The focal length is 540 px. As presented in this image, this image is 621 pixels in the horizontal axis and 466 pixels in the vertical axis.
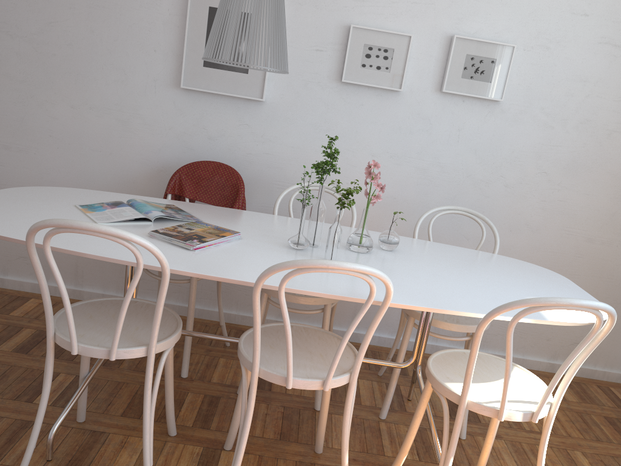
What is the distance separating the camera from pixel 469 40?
104 inches

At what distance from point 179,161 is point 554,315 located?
2001mm

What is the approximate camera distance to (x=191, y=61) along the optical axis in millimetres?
2703

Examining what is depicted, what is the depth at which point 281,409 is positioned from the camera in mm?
2326

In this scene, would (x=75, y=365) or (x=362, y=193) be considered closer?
(x=75, y=365)

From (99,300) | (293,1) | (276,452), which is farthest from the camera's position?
(293,1)

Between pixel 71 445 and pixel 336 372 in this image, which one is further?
pixel 71 445

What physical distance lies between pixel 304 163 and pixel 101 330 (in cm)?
151

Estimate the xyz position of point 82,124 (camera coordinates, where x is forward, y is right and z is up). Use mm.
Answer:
(2840, -1206, 625)

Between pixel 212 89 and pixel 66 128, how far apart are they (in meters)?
0.82

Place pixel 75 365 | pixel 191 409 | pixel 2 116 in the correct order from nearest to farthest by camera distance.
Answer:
1. pixel 191 409
2. pixel 75 365
3. pixel 2 116

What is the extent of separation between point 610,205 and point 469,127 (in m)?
0.89

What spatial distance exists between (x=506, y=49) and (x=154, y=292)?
2274mm

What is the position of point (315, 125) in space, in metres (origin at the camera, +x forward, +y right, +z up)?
(2.82, 0.02, 0.61)

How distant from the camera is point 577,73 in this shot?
8.94ft

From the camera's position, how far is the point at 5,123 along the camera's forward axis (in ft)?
9.35

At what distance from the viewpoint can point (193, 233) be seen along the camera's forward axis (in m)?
1.86

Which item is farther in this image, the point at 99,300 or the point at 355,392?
the point at 99,300

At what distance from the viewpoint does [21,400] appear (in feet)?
6.92

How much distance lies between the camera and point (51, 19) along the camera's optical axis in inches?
107

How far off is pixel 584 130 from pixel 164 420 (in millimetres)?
2473

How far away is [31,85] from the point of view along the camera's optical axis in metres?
2.80

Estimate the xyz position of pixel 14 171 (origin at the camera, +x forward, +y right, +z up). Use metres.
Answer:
(2.91, -1.60, 0.38)
